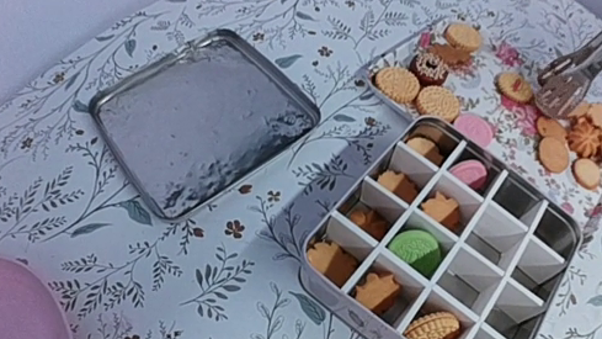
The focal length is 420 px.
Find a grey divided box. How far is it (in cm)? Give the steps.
Location: (510, 252)
Endpoints: (353, 187), (536, 330)
Size in pixels = √((536 - 353)² + (330 - 187)²) = 232 px
True size ≈ 18.4 cm
Distance from the camera = focal length · true size / size in pixels = 420 · 18.4 / 232 = 33.3 cm
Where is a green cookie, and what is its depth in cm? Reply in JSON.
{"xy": [416, 248], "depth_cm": 32.2}
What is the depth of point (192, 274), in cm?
31.8
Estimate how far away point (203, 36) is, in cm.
43.3
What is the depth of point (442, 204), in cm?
34.6
